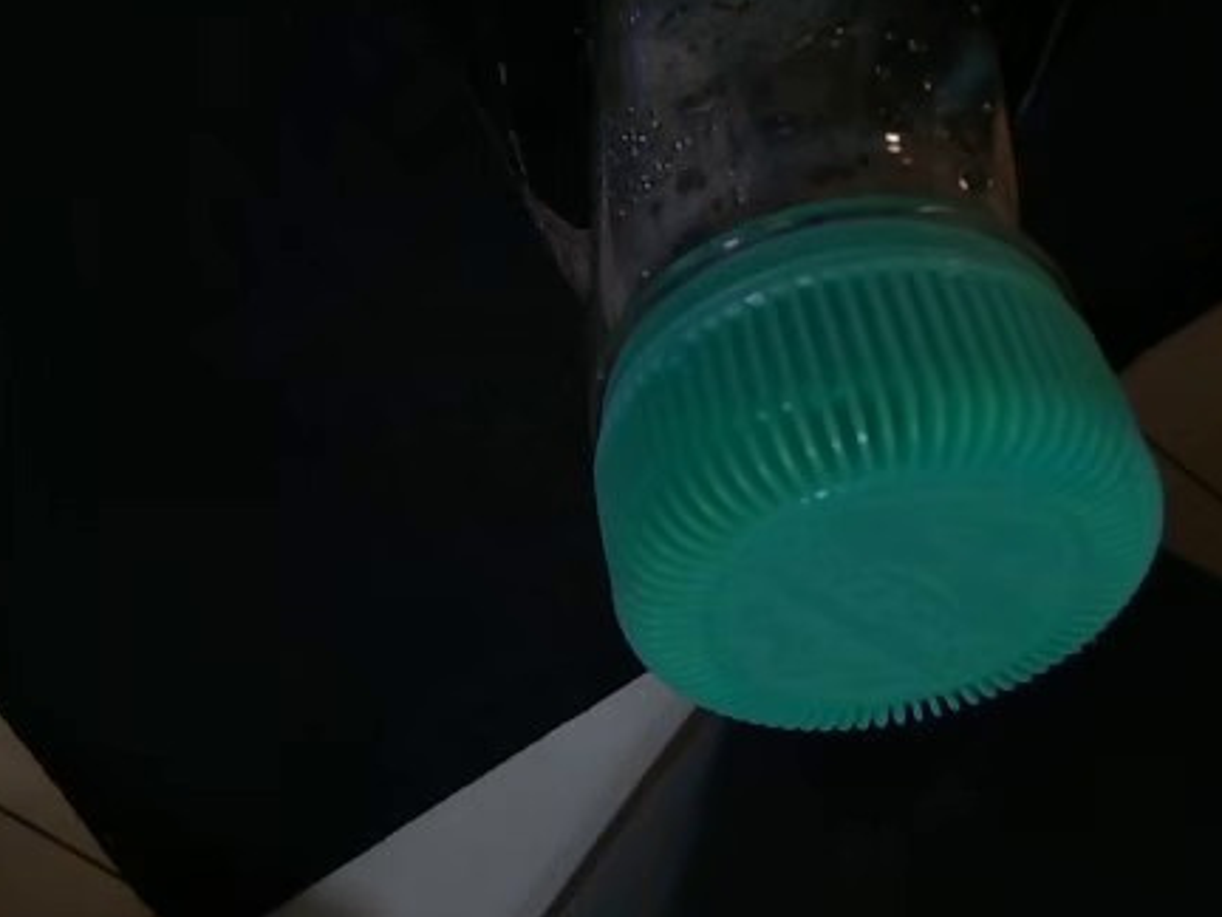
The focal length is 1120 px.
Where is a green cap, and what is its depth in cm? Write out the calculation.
Position in the image: (883, 502)
Edge pixels: (605, 522), (1132, 416)
Span in pixels = √((1132 − 605)² + (522 − 416)²) = 538 px
Physical span ≈ 3.3 cm
Depth = focal length × physical span / span in pixels = 1120 × 3.3 / 538 = 6.9 cm
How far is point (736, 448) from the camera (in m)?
0.067
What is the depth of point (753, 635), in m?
0.069
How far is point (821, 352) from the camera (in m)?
0.070
